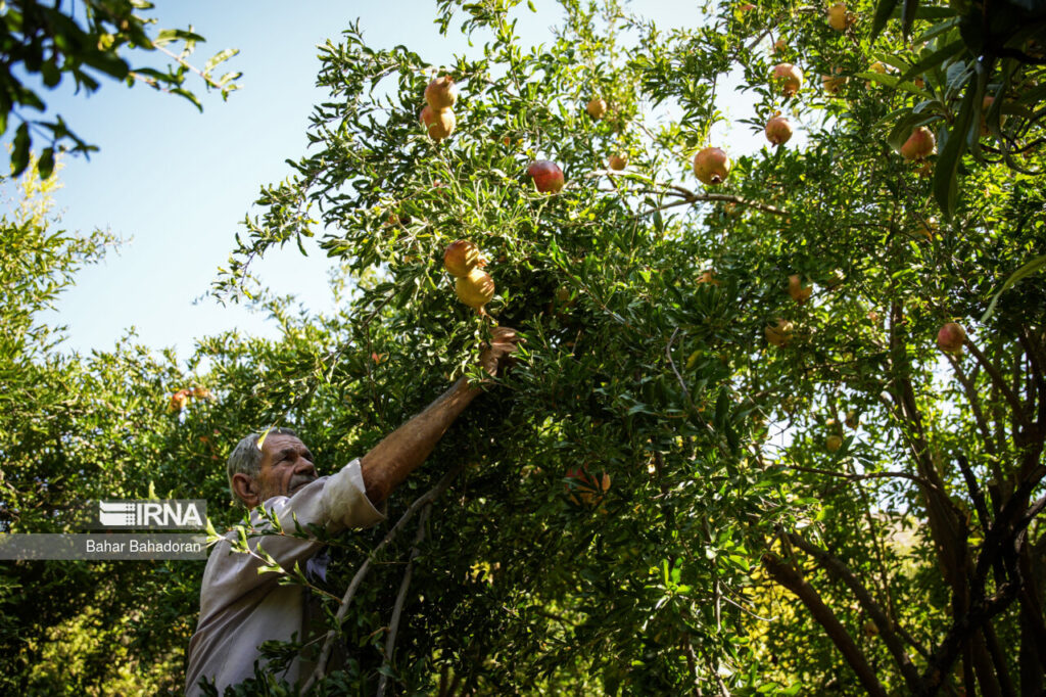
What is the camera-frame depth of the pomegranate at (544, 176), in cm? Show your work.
Opposite edges: (528, 174), (563, 174)
Physical size across the view ≈ 11.2 cm
Apparent size = 563 - 528 = 35 px
Focal length ≈ 710 px
Depth = focal length · physical size / apparent size = 710 · 11.2 / 35 = 227.2 cm
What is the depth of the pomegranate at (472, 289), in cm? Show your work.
Opposite edges: (476, 267), (476, 310)
Physical size across the view ≈ 11.8 cm
Apparent size = 310 - 267 = 43 px
Depth = focal length · physical size / apparent size = 710 · 11.8 / 43 = 194.8 cm
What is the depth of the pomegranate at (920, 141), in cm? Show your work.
Opposite edges: (900, 147), (936, 147)
Physical size across the view ≈ 11.7 cm
Apparent size = 936 - 900 = 36 px
Depth = focal length · physical size / apparent size = 710 · 11.7 / 36 = 230.8 cm
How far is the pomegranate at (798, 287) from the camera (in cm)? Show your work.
Opposite edges: (799, 275), (799, 303)
Physical size across the view ≈ 9.1 cm
Apparent size = 303 - 275 = 28 px
Depth = focal length · physical size / apparent size = 710 · 9.1 / 28 = 230.8 cm
